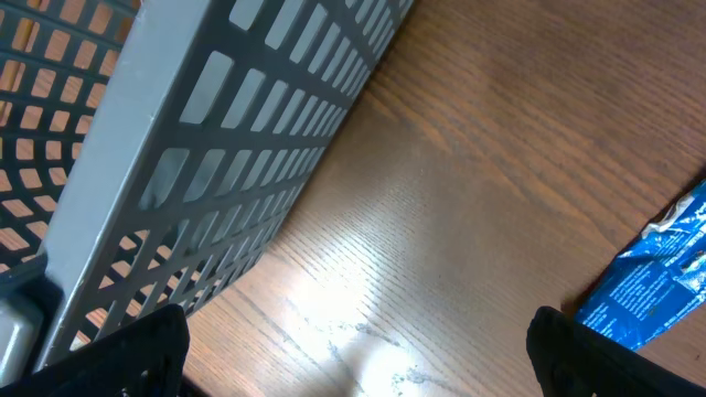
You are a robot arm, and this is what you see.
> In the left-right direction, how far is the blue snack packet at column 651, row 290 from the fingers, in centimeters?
Right: 22.9 centimeters
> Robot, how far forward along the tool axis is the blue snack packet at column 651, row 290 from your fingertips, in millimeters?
145 millimeters
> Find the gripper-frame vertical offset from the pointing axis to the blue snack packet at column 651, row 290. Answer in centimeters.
Down: 11.2 centimeters
